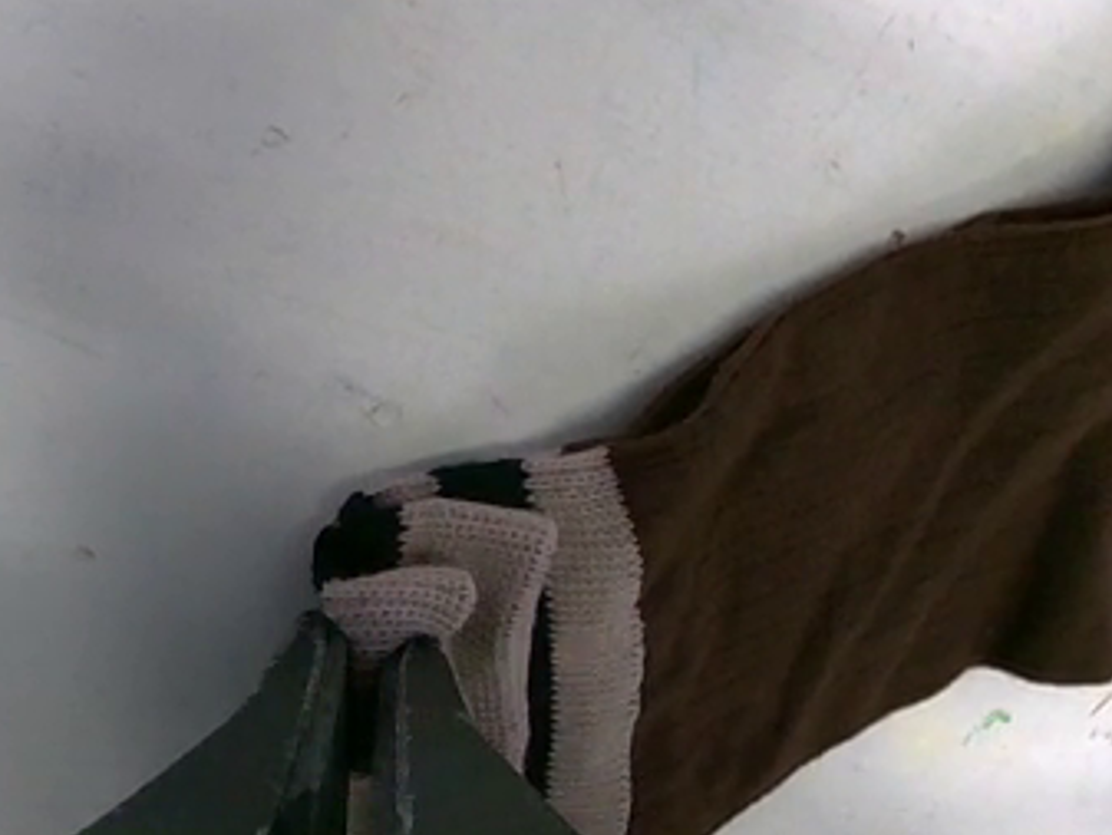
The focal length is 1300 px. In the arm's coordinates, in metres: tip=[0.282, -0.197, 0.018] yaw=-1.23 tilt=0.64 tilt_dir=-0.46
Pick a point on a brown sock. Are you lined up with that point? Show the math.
Brown sock: at (994, 450)
Where the gripper would land, going straight down: (340, 606)
Error right in the picture ≈ 0.102 m
Error up in the picture ≈ 0.004 m
Picture right, in the arm's axes = (cos(yaw), sin(yaw)) = (cos(-1.23), sin(-1.23)) = (0.334, -0.942)
Picture up, in the arm's axes = (-sin(yaw), cos(yaw)) = (0.942, 0.334)
Move = error right × picture right + error up × picture up = 0.102 × (0.334, -0.942) + 0.004 × (0.942, 0.334) = (0.038, -0.095) m
Target = tip + move = (0.282, -0.197) + (0.038, -0.095) = (0.320, -0.292) m
Length of the move = √(0.038² + (-0.095)²) = 0.102 m
Lined up (within 0.02 m)? 0.102 ≥ 0.02, so no
